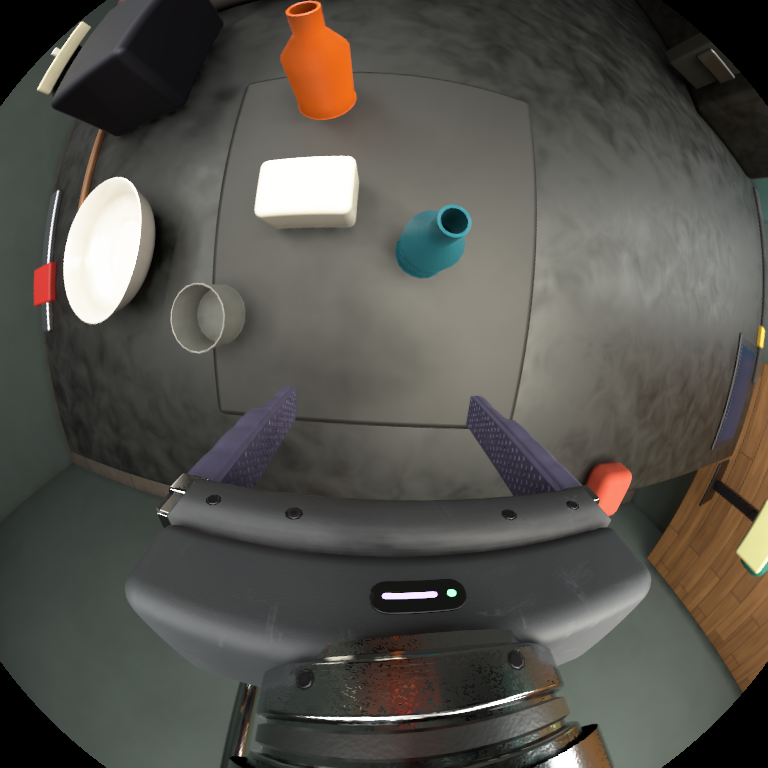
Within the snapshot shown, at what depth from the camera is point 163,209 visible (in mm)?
259

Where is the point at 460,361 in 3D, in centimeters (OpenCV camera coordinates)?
(8.5, -2.5, 31.0)

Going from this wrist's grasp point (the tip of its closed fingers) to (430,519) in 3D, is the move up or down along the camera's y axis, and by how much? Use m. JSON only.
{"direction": "down", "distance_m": 0.019}

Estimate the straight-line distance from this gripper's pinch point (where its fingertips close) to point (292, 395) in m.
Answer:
0.066

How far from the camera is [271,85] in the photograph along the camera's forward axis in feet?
0.645

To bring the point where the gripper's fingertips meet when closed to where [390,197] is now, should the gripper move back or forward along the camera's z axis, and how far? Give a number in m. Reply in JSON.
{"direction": "forward", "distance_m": 0.048}

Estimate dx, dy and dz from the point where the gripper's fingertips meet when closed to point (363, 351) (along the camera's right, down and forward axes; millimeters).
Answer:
(-22, -51, 96)

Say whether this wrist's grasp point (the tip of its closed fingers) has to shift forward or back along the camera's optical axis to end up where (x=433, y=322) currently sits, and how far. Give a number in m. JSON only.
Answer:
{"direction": "forward", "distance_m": 0.089}

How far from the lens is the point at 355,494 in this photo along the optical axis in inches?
15.29

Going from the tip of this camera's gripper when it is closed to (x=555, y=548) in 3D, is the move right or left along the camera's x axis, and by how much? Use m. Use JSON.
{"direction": "right", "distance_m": 0.043}

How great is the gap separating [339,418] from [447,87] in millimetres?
440

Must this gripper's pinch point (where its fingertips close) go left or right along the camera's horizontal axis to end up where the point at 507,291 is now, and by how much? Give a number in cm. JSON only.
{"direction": "right", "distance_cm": 13.8}

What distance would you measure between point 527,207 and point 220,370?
412 mm

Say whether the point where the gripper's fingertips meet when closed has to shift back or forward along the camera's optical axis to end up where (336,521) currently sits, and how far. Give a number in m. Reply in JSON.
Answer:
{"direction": "back", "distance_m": 0.142}

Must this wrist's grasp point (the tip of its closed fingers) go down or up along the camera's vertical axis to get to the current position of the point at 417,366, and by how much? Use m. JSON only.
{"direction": "up", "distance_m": 0.036}

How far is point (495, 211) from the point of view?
26.1 centimetres

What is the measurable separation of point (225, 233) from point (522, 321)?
35.6 centimetres

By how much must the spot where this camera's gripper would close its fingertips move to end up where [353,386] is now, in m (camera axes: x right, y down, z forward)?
(-0.034, -0.014, 0.107)

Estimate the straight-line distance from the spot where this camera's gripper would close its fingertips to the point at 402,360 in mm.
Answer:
111

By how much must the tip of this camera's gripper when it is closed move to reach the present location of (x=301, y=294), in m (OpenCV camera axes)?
(-0.087, -0.111, 0.076)
